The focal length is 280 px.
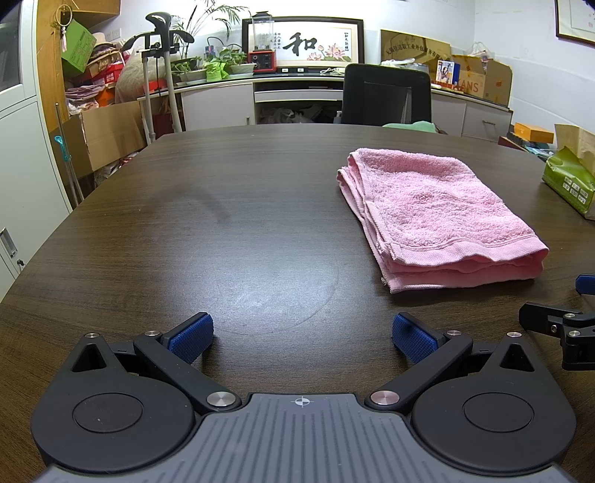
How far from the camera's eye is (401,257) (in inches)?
6.73

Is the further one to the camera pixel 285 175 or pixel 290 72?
pixel 290 72

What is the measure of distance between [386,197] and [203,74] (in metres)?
1.55

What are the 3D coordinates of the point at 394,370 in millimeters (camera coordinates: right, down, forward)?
(48, 63, 134)

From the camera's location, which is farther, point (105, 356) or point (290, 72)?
point (290, 72)

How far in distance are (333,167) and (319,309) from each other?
0.753 ft

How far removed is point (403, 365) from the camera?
136 millimetres

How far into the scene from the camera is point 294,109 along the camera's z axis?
1.54 m

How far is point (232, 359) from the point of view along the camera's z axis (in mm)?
139

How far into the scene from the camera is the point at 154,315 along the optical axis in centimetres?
16.0

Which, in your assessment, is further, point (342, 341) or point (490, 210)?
point (490, 210)

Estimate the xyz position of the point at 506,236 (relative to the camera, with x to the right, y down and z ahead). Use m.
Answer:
(0.166, -0.012, 0.185)

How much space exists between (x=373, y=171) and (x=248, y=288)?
0.17 metres

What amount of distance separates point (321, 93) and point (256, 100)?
35.4 cm

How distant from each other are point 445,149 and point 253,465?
0.54 m

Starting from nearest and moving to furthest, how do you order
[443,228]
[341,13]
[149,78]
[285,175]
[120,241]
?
1. [443,228]
2. [120,241]
3. [285,175]
4. [149,78]
5. [341,13]

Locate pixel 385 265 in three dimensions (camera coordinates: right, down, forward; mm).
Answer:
(55, 9, 183)

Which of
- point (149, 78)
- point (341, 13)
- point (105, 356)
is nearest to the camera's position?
point (105, 356)

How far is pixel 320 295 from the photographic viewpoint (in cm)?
17.7

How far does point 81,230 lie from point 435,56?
7.672ft

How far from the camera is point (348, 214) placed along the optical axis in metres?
0.25

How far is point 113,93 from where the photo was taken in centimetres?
132.1

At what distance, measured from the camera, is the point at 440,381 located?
0.232ft
